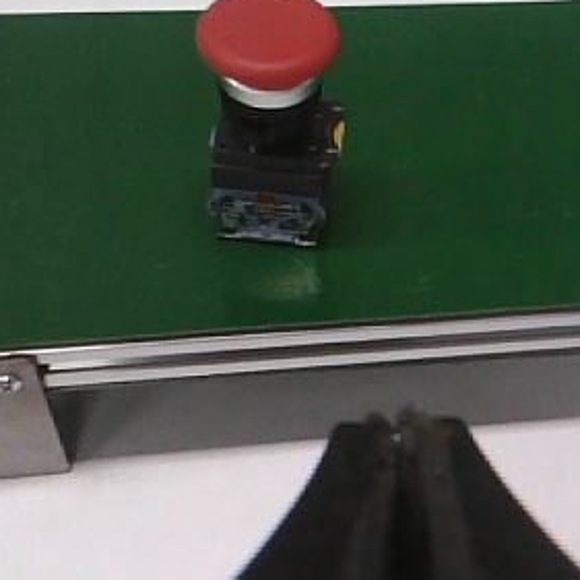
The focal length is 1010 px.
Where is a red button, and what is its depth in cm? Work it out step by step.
Pixel: (269, 38)
Edges: (197, 38), (339, 38)
Span in the image = 339 - 197 = 142 px
Real span: about 3.7 cm
Distance from the camera = focal length * real span / span in the image = 1010 * 3.7 / 142 = 26.3 cm
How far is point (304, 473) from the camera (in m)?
0.347
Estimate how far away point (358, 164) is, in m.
0.344
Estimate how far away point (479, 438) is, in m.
0.360
